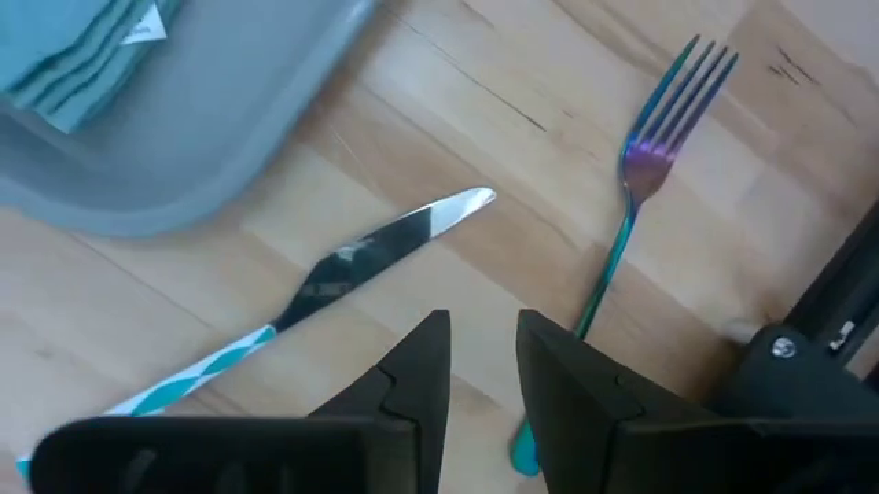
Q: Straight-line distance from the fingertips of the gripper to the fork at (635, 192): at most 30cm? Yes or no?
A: Yes.
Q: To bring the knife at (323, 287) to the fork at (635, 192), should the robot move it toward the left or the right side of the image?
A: right
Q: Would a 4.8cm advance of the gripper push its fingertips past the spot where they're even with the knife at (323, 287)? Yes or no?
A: No.
